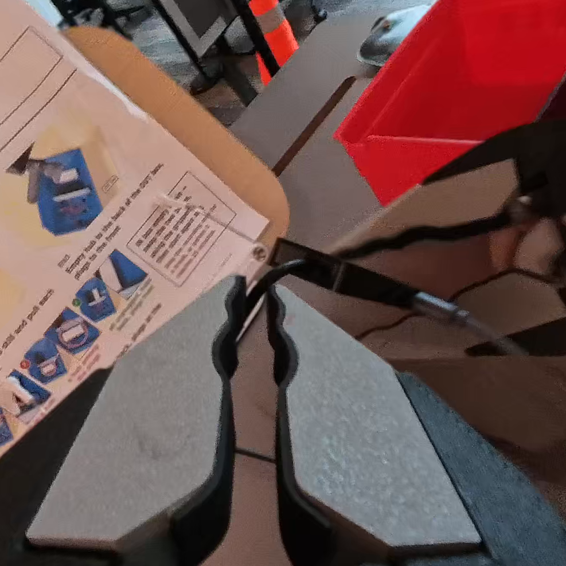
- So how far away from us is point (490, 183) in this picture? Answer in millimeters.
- I'd estimate 217 millimeters.
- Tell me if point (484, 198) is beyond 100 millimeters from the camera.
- Yes
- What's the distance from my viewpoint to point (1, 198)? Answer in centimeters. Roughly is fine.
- Approximately 33 centimeters.
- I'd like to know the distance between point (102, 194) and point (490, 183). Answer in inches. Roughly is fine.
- Best guess: 11 inches.
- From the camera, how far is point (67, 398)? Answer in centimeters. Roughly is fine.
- Estimated at 8 centimeters.
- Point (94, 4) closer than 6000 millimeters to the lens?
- Yes
